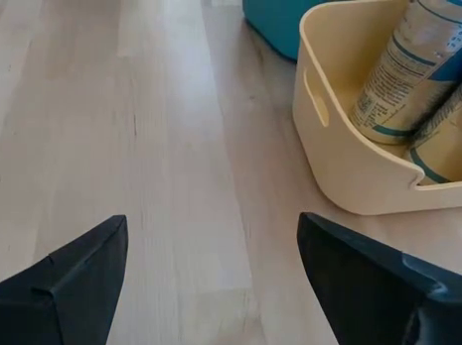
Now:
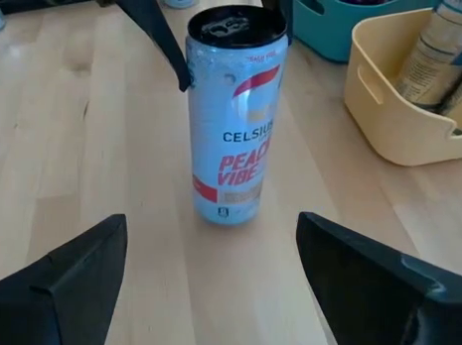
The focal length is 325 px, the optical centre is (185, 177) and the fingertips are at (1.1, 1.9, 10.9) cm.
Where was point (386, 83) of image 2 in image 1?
[332, 99]
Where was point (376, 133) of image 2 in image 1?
[320, 164]
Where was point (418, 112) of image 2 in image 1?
[373, 150]
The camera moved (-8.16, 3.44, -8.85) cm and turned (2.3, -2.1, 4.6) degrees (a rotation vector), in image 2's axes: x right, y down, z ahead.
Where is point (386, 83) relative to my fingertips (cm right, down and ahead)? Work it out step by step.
Same point in image 1: (332, 99)
Lens distortion: small
Without the rotation = (332, 99) rotated by (-2.3, 2.1, -4.6) degrees = (339, 99)
Shift in x = 339 − 386 = -47 px
Pixels from centre = 339 − 185 = 154 px
Depth = (focal length × move right − pixels from centre × move ahead) ÷ shift = (325 × (-8.16) − 154 × (-8.85)) ÷ (-47) = (-2652 − (-1362.9)) ÷ (-47) = -1289.1 ÷ (-47) = 27.4 cm
Right of the camera ≈ 17.2 cm
Down from the camera ≈ -8.0 cm
From the fingertips = (right, down, depth) − fingertips = (17.2, -8.0, 27.4) − (1.1, 1.9, 10.9) = (16.1, -9.9, 16.5) cm
Between the fingers? no
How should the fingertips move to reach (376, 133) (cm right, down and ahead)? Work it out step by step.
Same point in image 1: (320, 164)
Lens distortion: small
Without the rotation = (320, 164) rotated by (-2.3, 2.1, -4.6) degrees = (333, 166)
Shift in x = 333 − 376 = -43 px
Pixels from centre = 333 − 185 = 148 px
Depth = (focal length × move right − pixels from centre × move ahead) ÷ shift = (325 × (-8.16) − 148 × (-8.85)) ÷ (-43) = (-2652 − (-1309.8)) ÷ (-43) = -1342.2 ÷ (-43) = 31.2 cm
Right of the camera ≈ 18.5 cm
Down from the camera ≈ -4.3 cm
From the fingertips = (right, down, depth) − fingertips = (18.5, -4.3, 31.2) − (1.1, 1.9, 10.9) = (17.4, -6.2, 20.3) cm
Between the fingers? no
